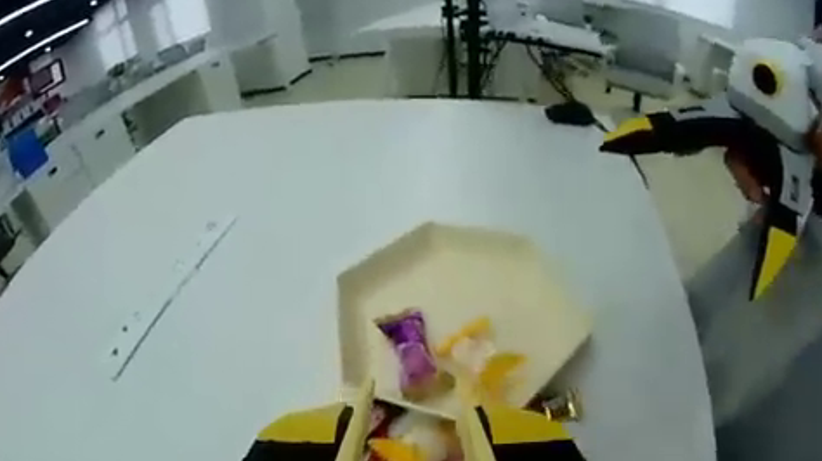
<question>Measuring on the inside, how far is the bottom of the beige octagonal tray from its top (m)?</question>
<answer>0.026</answer>
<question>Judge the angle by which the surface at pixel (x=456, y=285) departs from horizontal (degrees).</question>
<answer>1</answer>
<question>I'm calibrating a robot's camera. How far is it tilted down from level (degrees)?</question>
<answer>39</answer>
